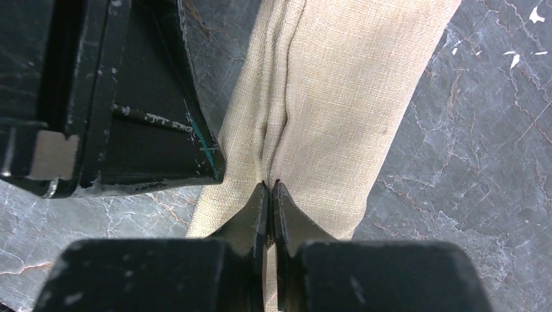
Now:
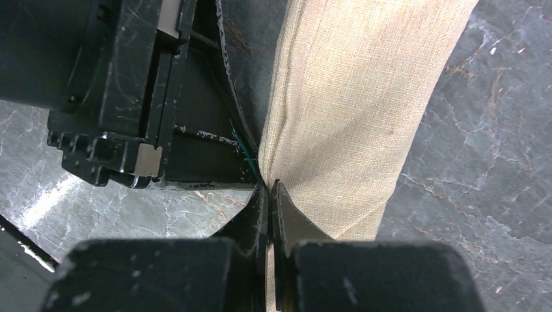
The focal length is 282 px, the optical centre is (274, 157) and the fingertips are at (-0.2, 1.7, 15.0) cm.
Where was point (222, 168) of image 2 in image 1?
[174, 160]
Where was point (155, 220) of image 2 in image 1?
[94, 222]
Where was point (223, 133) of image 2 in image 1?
[176, 117]
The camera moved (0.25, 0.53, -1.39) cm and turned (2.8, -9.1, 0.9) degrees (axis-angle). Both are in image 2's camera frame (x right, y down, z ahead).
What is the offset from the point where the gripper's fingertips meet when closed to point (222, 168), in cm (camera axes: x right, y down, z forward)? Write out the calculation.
In image 1: (174, 160)
Lens distortion: small
With the camera's turn undone = (174, 160) rotated by (-2.8, 9.1, -0.9) degrees = (222, 175)
Parallax in y = 175 − 168 = 7 px, too small to triangulate
Depth by eye ≈ 14.0 cm
Right of the camera = (x − centre x) × depth / focal length = (222 − 274) × 14.0 / 282 = -2.6 cm
Down from the camera = (y − centre y) × depth / focal length = (168 − 157) × 14.0 / 282 = 0.5 cm
Offset = (right, down, depth) − fingertips = (-2.6, 0.5, 14.0) − (-0.2, 1.7, 15.0) = (-2.4, -1.2, -1.0) cm
If I closed now, would that point be between the fingertips? maybe
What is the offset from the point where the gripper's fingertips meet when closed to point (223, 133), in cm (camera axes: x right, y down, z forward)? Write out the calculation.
In image 1: (176, 117)
Lens distortion: small
With the camera's turn undone = (176, 117) rotated by (-2.8, 9.1, -0.9) degrees = (224, 133)
Parallax in x = 224 − 223 = 1 px, too small to triangulate
Depth by eye ≈ 13.9 cm
Right of the camera = (x − centre x) × depth / focal length = (223 − 274) × 13.9 / 282 = -2.5 cm
Down from the camera = (y − centre y) × depth / focal length = (133 − 157) × 13.9 / 282 = -1.2 cm
Offset = (right, down, depth) − fingertips = (-2.5, -1.2, 13.9) − (-0.2, 1.7, 15.0) = (-2.3, -2.9, -1.1) cm
If I closed now, would that point be between the fingertips? no
